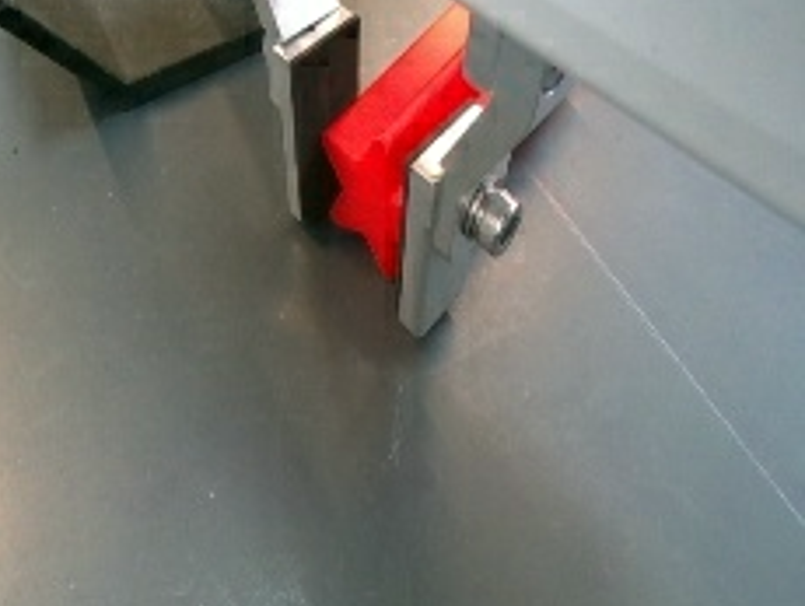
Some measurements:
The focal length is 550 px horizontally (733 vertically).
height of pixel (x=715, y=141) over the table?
3.2 inches
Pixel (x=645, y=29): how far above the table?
3.4 inches
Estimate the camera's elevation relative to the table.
4.8 inches
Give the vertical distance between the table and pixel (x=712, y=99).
3.3 inches
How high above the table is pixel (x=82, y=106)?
0.0 inches
